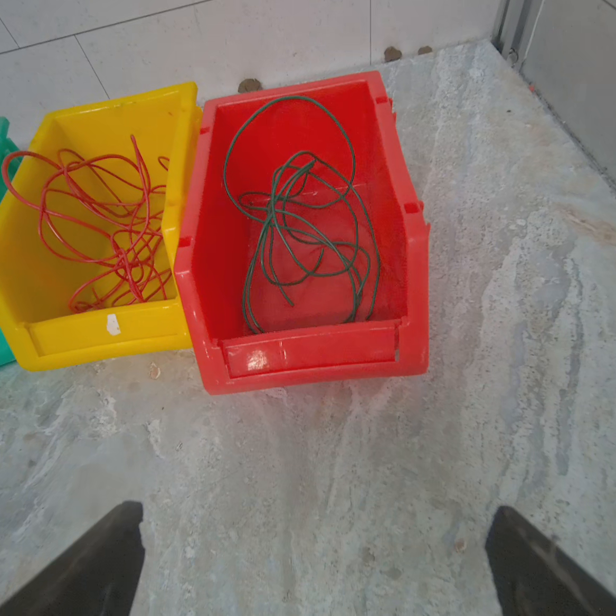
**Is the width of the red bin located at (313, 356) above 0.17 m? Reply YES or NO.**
NO

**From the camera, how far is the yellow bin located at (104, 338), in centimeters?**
around 21.8 cm

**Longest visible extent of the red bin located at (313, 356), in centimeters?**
around 18.6 cm

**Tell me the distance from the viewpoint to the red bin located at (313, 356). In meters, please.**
around 0.191 m

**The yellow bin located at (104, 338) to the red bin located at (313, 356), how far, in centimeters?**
around 13.1 cm

